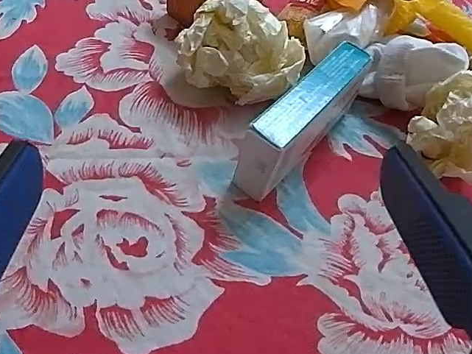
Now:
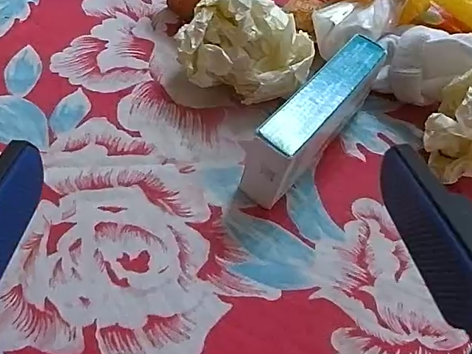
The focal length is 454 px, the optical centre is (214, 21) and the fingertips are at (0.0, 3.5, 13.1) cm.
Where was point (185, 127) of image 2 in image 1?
[182, 125]
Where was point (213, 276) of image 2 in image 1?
[207, 261]
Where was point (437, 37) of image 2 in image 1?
[420, 46]
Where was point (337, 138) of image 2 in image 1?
[325, 138]
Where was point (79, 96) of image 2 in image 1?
[83, 94]
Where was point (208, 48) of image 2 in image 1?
[206, 51]
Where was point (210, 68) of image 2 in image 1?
[208, 69]
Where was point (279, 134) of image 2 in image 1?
[270, 129]
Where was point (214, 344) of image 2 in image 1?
[207, 325]
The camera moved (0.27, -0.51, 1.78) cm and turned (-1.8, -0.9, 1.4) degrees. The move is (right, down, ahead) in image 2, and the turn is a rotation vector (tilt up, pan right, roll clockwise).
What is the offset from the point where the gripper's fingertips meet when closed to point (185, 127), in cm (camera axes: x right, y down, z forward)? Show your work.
Match in image 1: (182, 125)
Lens distortion: small
With the camera's turn undone = (182, 125) rotated by (1.8, 0.9, -1.4) degrees = (192, 111)
Shift in y = 111 − 127 = -16 px
Pixels from centre = 111 − 21 = 90 px
Depth = (focal length × move down − pixels from centre × move ahead) / shift = (454 × (-0.51) − 90 × 1.78) / (-16) = (-231.54 − 160.2) / (-16) = -391.74 / (-16) = 24.5 cm
Right of the camera = (x − centre x) × depth / focal length = (185 − 214) × 24.5 / 454 = -1.6 cm
Down from the camera = (y − centre y) × depth / focal length = (127 − 21) × 24.5 / 454 = 5.7 cm
Offset = (right, down, depth) − fingertips = (-1.6, 5.7, 24.5) − (0.0, 3.5, 13.1) = (-1.6, 2.2, 11.4) cm
If I closed now, would that point be between the fingertips? no
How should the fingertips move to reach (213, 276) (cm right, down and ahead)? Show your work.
Match in image 1: (207, 261)
Lens distortion: too large to triangulate
Depth by eye ≈ 17.6 cm
Right of the camera ≈ 0.0 cm
Down from the camera ≈ 11.1 cm
Offset = (right, down, depth) − fingertips = (0.0, 11.1, 17.6) − (0.0, 3.5, 13.1) = (0.0, 7.6, 4.5) cm
If I closed now, would that point be between the fingertips? no
